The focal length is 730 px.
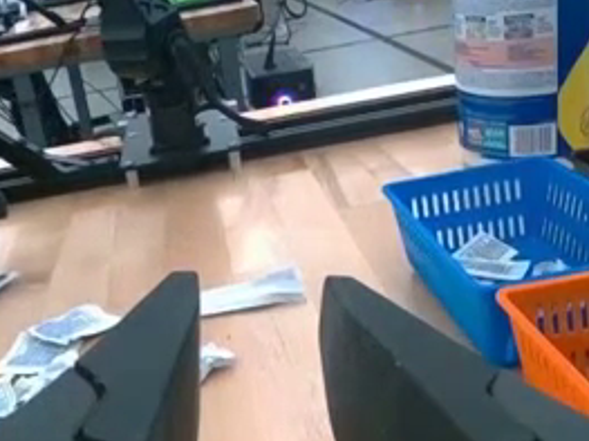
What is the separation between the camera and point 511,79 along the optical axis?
0.582m

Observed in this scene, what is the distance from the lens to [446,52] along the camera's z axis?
336.4cm

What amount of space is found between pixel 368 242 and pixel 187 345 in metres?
0.489

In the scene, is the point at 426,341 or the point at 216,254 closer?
the point at 426,341

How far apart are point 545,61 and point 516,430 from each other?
55.3 centimetres

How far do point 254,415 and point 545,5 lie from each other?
37.1 centimetres

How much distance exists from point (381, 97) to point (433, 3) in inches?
145.88

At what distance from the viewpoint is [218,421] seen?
391 millimetres

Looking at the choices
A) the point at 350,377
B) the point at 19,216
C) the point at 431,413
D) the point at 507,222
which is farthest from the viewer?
the point at 19,216

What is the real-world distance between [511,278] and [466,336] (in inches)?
2.38

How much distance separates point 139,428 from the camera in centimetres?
6.1

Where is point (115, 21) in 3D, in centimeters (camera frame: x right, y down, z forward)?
(-17.2, -19.1, 67.5)

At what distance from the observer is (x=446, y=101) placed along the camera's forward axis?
0.778m

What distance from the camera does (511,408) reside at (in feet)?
0.228

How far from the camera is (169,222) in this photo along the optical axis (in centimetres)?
63.8

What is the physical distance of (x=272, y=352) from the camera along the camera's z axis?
44.6 centimetres

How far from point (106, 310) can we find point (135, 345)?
449mm

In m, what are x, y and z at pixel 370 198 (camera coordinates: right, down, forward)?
(0.063, -0.020, 0.638)

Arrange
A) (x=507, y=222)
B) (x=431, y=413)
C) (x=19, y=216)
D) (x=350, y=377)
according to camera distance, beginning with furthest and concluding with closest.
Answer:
(x=19, y=216)
(x=507, y=222)
(x=350, y=377)
(x=431, y=413)

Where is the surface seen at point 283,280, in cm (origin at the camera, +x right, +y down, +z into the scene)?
(-1.0, 4.3, 52.1)

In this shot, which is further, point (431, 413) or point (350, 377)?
point (350, 377)

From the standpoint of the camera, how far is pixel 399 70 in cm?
315.7

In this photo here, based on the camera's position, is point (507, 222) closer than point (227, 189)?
Yes
